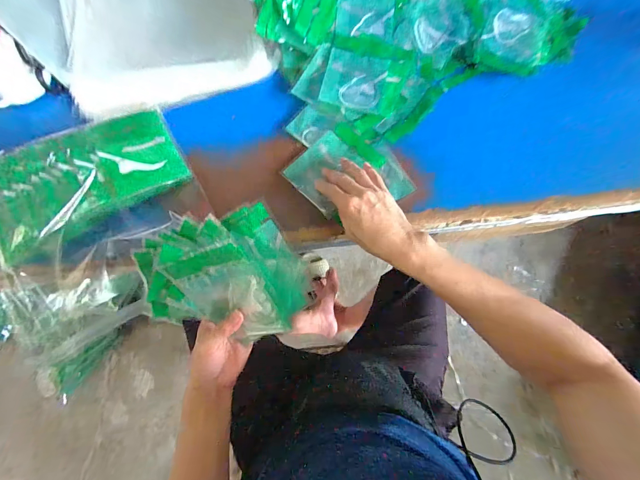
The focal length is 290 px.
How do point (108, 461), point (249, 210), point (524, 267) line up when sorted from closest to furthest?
point (249, 210), point (108, 461), point (524, 267)

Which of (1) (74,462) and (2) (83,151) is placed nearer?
(2) (83,151)

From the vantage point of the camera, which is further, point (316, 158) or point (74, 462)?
point (74, 462)

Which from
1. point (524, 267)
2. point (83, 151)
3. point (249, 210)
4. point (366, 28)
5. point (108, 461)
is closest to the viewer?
point (249, 210)

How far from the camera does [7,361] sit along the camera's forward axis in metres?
1.05

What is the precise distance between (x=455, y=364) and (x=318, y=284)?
0.56m

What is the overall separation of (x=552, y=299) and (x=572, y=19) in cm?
94.5

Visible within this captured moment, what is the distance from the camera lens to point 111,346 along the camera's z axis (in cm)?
106.3

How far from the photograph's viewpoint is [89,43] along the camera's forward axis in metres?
0.51

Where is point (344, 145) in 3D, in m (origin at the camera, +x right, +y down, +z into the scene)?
(0.038, -0.151, 0.458)

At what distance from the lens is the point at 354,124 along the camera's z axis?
46.6cm

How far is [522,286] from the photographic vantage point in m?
1.14

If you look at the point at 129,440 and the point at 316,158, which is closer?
the point at 316,158

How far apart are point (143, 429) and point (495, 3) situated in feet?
4.98

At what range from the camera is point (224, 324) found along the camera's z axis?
356mm

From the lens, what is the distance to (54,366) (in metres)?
1.03

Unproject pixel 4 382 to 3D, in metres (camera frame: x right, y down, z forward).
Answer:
(-1.138, 0.515, 1.035)

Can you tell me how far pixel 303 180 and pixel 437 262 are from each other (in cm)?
22.6

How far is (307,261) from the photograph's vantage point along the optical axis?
1103 millimetres

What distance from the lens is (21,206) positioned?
0.39 metres

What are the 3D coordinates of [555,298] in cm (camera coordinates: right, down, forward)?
(88.4, 22.1, 107.9)

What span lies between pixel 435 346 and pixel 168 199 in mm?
562

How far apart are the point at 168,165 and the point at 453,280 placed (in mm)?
431
